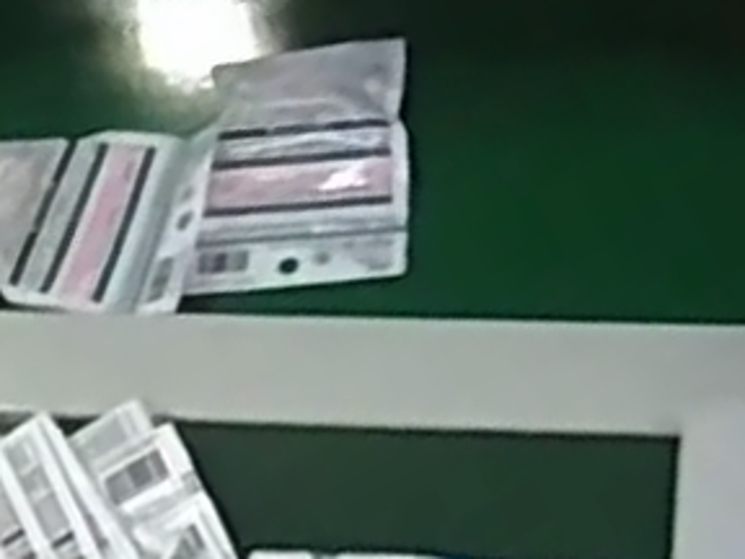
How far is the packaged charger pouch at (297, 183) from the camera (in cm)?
73.9
